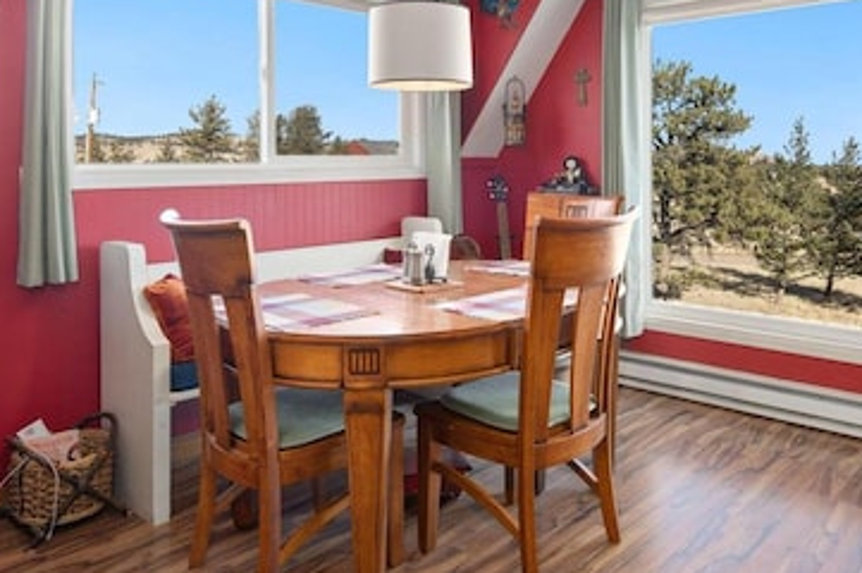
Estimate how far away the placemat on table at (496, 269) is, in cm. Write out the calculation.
Endpoints: (469, 266), (531, 269)
Real size ≈ 25.7 cm
Apparent size = √((531 - 469)² + (269 - 266)²) = 62 px
Focal length ≈ 760 px
Distance from the camera = focal length · real size / apparent size = 760 · 25.7 / 62 = 315.0 cm
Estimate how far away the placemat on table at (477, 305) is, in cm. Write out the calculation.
Endpoints: (439, 309), (526, 291)
Real size ≈ 28.3 cm
Apparent size = √((526 - 439)² + (309 - 291)²) = 89 px
Distance from the camera = focal length · real size / apparent size = 760 · 28.3 / 89 = 241.7 cm
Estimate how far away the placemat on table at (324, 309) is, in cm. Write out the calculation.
Endpoints: (262, 318), (375, 312)
Real size ≈ 35.3 cm
Apparent size = √((375 - 262)² + (318 - 312)²) = 113 px
Distance from the camera = focal length · real size / apparent size = 760 · 35.3 / 113 = 237.4 cm
